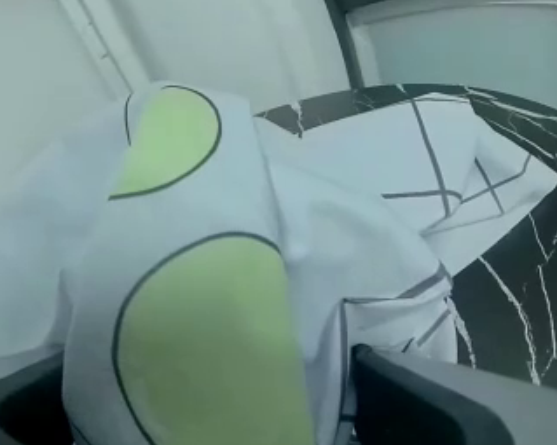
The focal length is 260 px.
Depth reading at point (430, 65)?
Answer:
around 84.7 centimetres
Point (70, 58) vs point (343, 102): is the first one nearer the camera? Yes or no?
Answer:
no
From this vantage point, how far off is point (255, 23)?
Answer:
around 71.3 centimetres
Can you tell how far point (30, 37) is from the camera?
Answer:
around 73.6 centimetres
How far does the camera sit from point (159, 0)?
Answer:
around 76.1 centimetres
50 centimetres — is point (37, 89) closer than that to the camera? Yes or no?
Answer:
no
